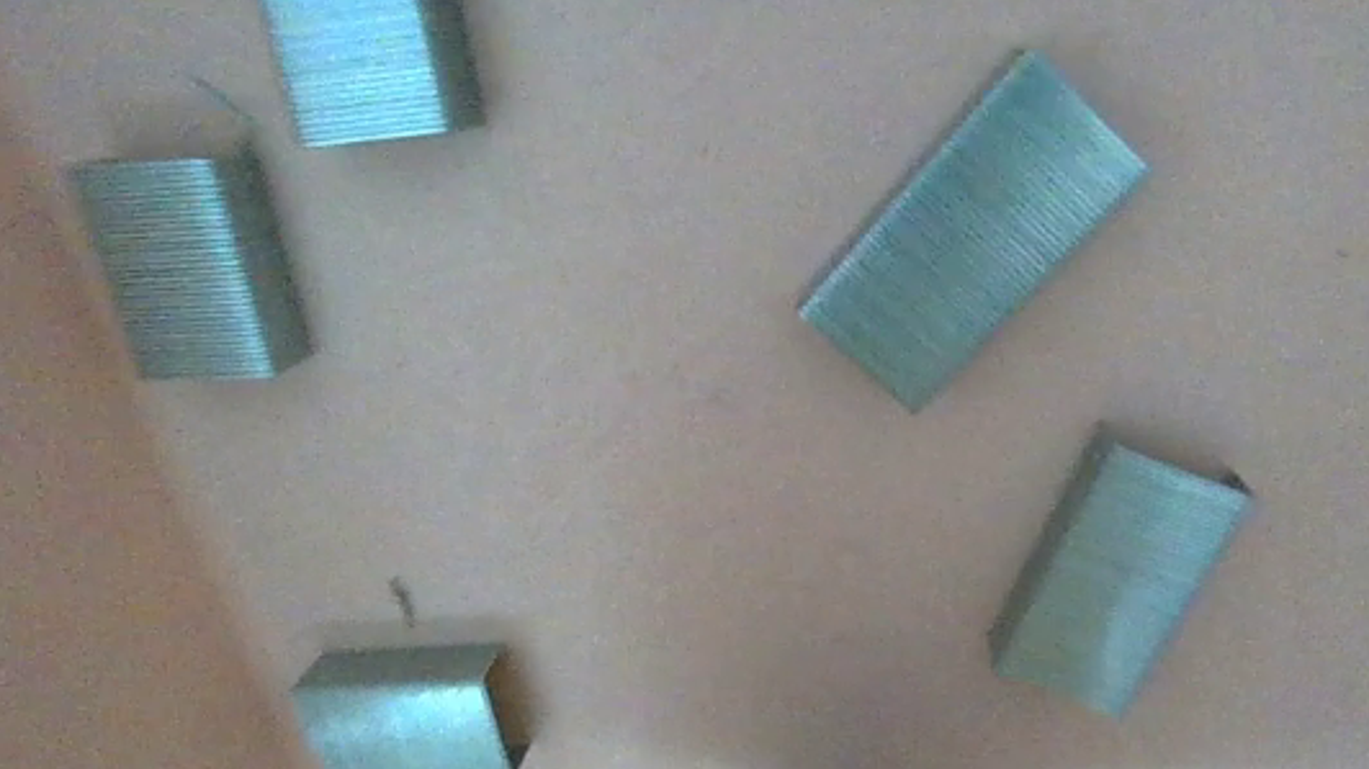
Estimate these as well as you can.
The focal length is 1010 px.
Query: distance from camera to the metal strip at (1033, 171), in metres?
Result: Depth: 0.07 m.
